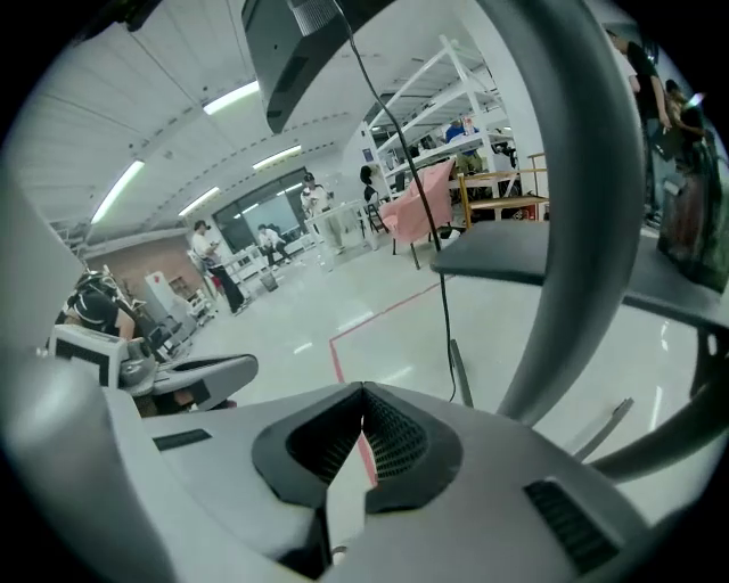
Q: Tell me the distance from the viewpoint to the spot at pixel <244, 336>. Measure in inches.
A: Maybe 66.5 in.
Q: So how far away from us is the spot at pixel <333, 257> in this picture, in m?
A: The camera is 2.963 m from the spot at pixel <333, 257>.
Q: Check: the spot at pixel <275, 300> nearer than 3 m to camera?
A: yes
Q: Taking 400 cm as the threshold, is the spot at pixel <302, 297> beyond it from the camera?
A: no
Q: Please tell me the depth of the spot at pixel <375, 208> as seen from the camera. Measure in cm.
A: Somewhere near 297.6 cm.
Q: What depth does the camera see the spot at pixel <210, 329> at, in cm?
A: It's roughly 242.3 cm from the lens.
